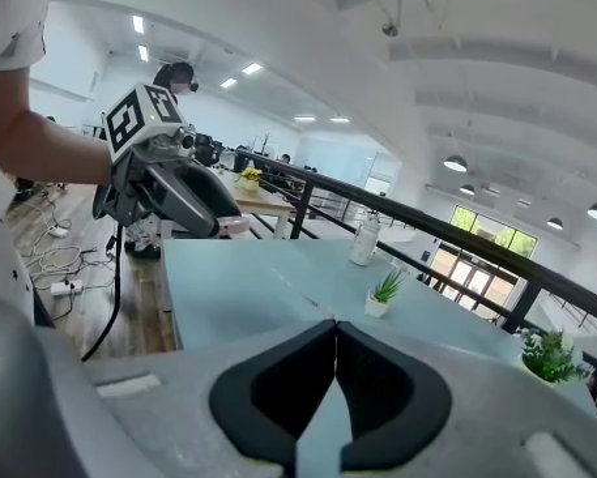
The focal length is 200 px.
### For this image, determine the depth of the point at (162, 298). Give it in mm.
About 1214 mm

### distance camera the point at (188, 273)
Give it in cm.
About 42.0 cm

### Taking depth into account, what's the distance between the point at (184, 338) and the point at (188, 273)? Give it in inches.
About 6.9 in

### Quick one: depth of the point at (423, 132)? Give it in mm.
About 4257 mm

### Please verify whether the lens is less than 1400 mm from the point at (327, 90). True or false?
False

